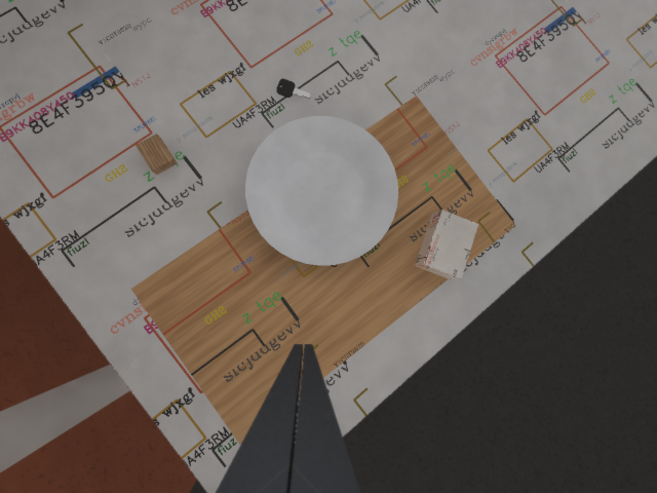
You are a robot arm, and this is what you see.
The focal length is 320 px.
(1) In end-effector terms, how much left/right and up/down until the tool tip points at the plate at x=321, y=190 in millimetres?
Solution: 4 mm right and 3 mm up
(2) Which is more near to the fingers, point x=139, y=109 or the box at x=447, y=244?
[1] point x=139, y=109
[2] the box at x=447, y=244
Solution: [2]
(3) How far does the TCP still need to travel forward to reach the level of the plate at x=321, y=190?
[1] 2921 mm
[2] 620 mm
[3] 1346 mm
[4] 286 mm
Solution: [4]
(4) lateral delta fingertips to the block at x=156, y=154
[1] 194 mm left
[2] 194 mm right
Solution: [1]
